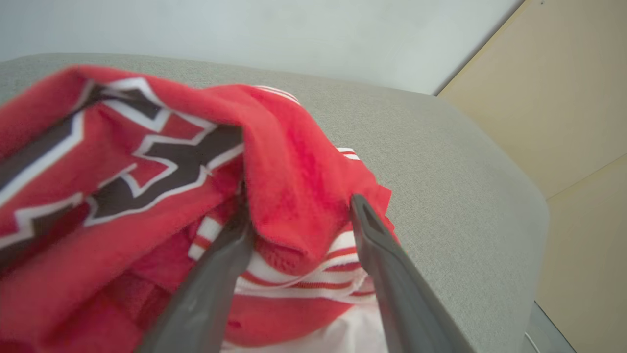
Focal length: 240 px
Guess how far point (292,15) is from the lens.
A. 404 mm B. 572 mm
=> A
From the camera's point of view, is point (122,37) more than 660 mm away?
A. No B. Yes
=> A
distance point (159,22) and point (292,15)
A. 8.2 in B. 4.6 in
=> A
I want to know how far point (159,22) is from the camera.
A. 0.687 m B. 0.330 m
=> B
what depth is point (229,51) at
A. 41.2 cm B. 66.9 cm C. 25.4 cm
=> A
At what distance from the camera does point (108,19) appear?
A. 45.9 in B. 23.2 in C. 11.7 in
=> C
